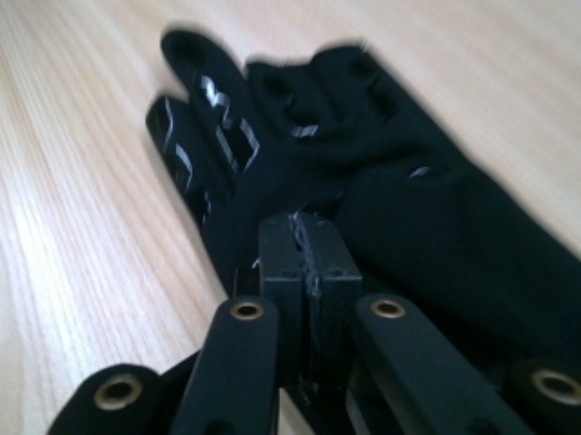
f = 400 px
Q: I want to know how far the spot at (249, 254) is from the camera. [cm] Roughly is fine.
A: 11 cm
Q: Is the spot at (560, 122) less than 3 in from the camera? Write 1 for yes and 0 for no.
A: 0
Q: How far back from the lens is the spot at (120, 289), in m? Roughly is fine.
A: 0.12 m
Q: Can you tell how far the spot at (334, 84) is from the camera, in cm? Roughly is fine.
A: 16 cm
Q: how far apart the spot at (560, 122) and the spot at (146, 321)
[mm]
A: 174 mm
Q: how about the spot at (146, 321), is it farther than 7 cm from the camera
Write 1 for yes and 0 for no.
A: 1
